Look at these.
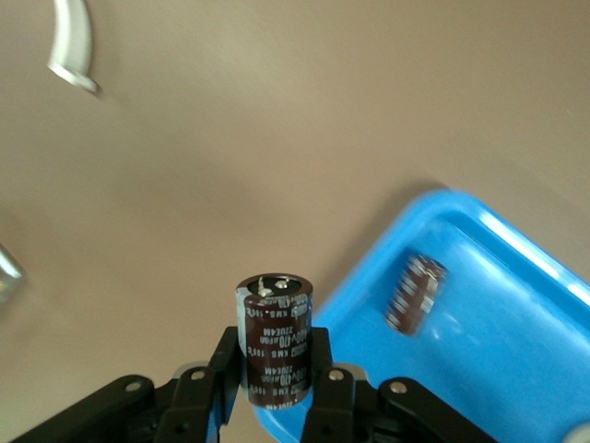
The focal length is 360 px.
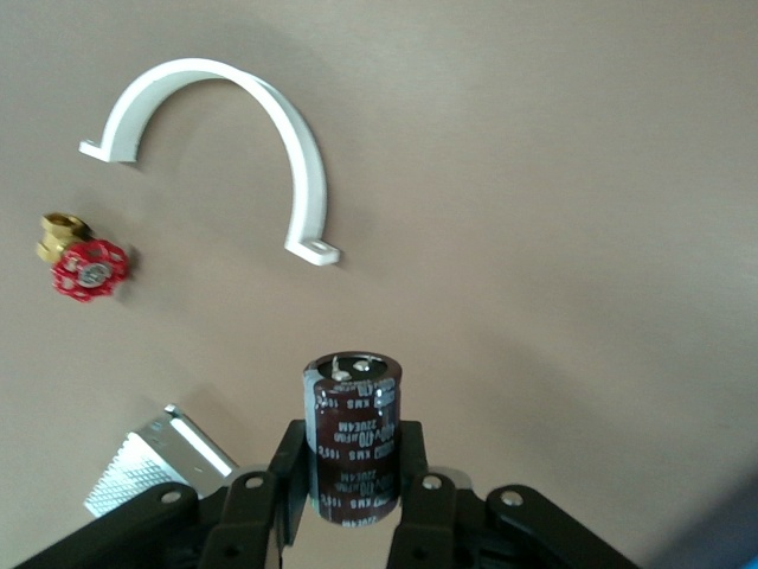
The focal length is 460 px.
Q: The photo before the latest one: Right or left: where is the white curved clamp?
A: left
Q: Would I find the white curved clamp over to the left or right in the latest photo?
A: left
